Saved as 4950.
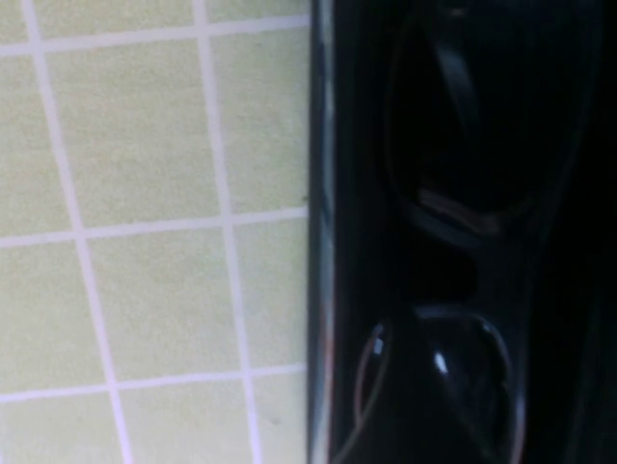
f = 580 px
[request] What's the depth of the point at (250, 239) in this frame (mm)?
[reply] 159
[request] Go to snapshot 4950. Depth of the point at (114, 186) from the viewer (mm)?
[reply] 153
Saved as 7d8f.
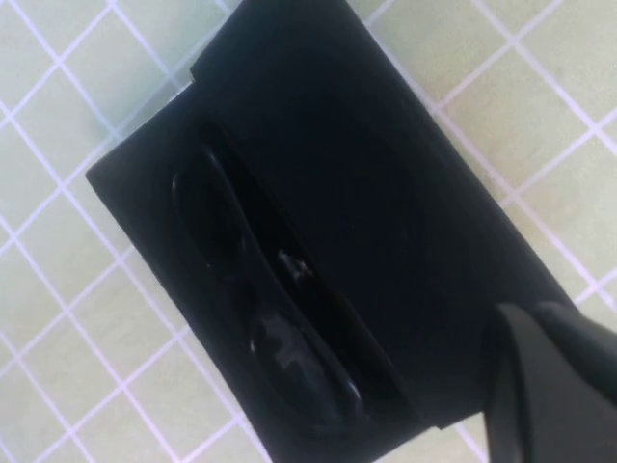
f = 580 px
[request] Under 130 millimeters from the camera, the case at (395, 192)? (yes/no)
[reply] no
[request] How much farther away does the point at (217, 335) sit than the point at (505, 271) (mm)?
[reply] 36
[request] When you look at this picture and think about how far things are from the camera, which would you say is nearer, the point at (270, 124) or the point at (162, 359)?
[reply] point at (270, 124)
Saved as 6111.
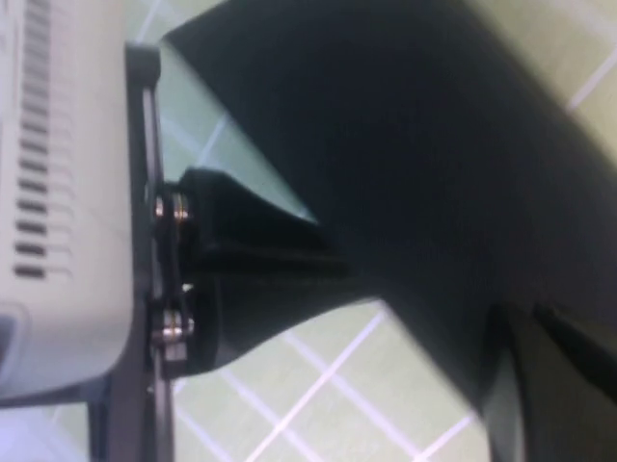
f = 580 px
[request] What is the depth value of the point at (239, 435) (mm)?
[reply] 269
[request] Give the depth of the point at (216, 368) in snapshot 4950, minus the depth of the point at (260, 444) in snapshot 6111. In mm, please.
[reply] -92
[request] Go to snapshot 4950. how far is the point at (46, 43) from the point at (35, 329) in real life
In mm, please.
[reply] 77
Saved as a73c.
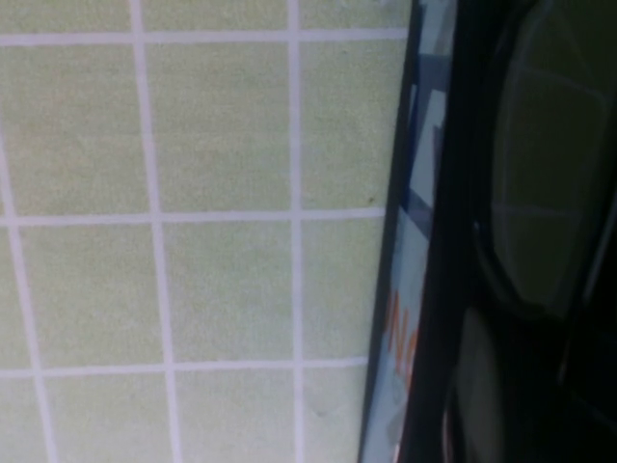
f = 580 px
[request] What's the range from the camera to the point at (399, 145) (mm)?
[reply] 159
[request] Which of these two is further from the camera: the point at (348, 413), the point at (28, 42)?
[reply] point at (348, 413)
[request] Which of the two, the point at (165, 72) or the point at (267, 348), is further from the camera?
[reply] point at (267, 348)
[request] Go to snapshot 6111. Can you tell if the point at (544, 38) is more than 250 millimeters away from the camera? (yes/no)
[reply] no
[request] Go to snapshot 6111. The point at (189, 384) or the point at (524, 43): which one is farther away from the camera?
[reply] point at (189, 384)
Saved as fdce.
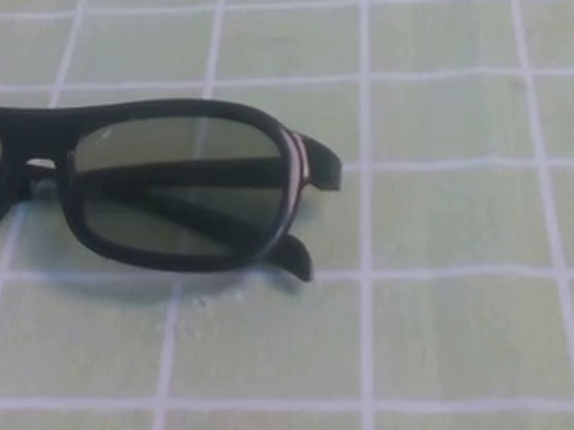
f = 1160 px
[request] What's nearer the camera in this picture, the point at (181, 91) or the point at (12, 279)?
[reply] point at (12, 279)
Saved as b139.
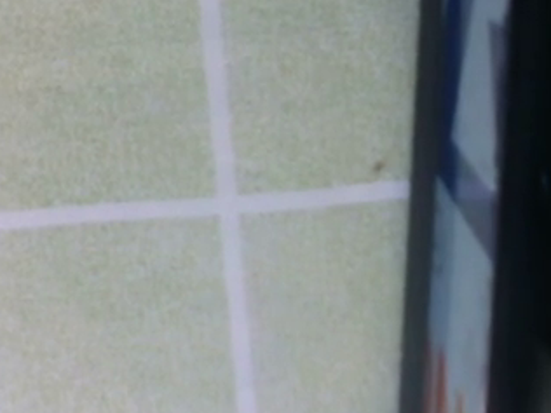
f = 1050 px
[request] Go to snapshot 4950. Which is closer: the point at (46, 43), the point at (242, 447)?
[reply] point at (46, 43)
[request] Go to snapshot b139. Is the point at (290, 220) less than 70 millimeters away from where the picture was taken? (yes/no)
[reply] no
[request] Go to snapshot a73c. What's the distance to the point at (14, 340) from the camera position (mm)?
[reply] 174
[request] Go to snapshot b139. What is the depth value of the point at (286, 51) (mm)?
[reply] 142
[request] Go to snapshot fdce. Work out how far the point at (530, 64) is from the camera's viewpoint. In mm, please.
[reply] 360
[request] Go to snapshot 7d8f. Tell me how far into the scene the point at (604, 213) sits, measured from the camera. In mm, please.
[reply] 235
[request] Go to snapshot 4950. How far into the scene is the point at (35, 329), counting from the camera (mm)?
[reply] 166
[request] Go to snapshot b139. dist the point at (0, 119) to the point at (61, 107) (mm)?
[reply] 9
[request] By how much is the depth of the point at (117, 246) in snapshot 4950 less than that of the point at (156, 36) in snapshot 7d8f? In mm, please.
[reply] 119
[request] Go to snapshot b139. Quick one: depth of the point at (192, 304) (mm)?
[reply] 153
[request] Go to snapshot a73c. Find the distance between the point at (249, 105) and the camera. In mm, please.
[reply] 155
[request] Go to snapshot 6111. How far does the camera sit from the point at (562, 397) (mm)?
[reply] 80
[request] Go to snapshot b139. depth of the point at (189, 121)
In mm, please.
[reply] 145
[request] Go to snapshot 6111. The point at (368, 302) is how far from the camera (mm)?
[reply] 220
